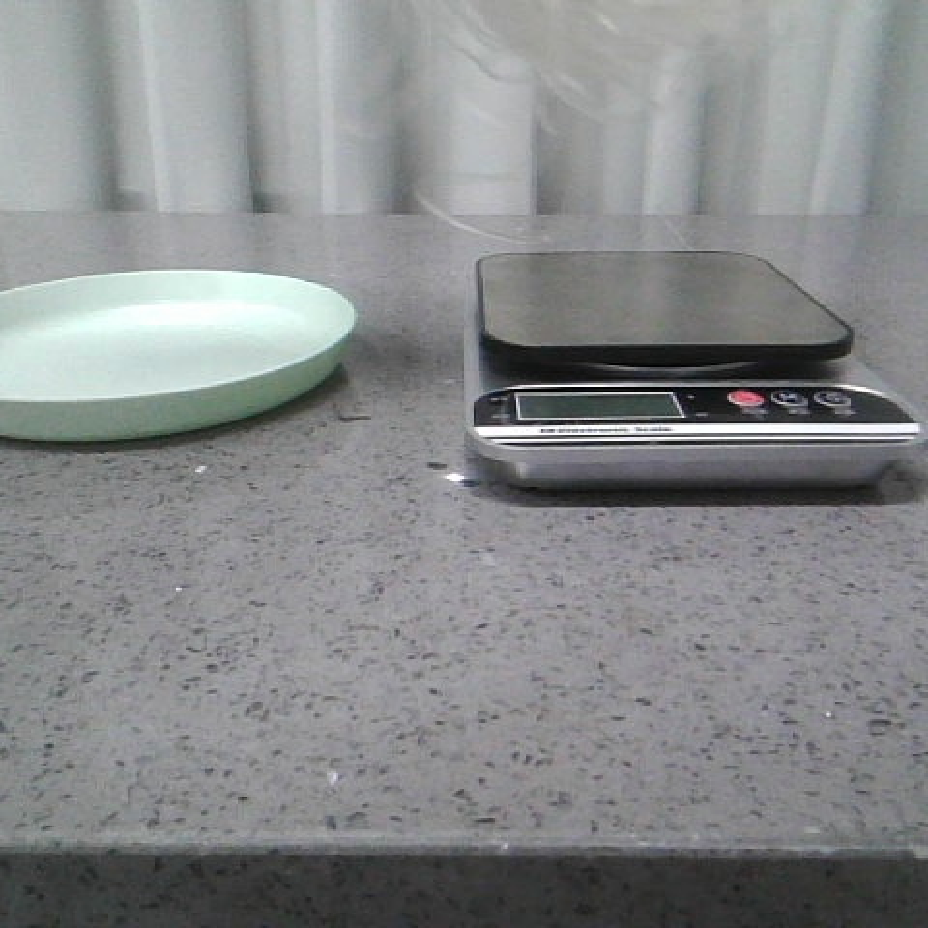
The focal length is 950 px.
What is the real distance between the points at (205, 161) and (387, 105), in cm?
15.1
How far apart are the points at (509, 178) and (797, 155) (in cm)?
25.2
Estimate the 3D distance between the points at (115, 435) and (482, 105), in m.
0.51
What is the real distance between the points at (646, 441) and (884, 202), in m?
0.63
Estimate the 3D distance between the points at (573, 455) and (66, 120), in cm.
64.5
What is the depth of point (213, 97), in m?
0.74
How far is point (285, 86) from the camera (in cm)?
79.6
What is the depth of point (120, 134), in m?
0.81
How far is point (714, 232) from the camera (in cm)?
81.7
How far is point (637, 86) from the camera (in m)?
0.78
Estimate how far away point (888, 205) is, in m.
0.82
